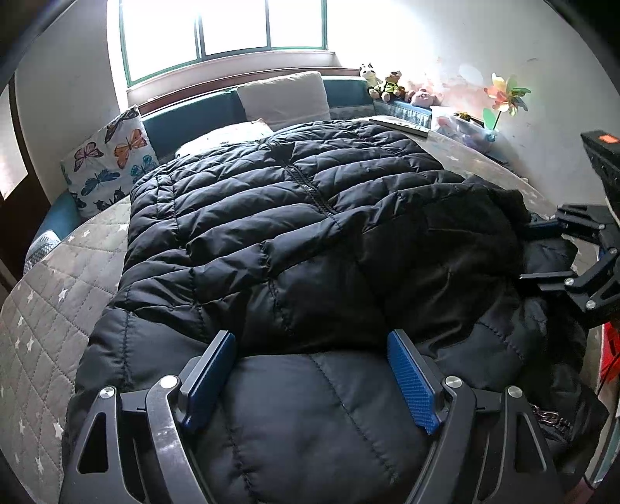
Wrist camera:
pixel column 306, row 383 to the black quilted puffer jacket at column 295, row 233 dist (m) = 0.088
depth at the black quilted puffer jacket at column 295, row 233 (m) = 0.148
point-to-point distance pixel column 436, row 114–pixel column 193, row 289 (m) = 1.782
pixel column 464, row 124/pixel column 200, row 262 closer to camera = pixel column 200, row 262
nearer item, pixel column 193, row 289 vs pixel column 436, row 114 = pixel column 193, row 289
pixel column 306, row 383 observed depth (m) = 0.109
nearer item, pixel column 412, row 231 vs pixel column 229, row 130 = pixel column 412, row 231
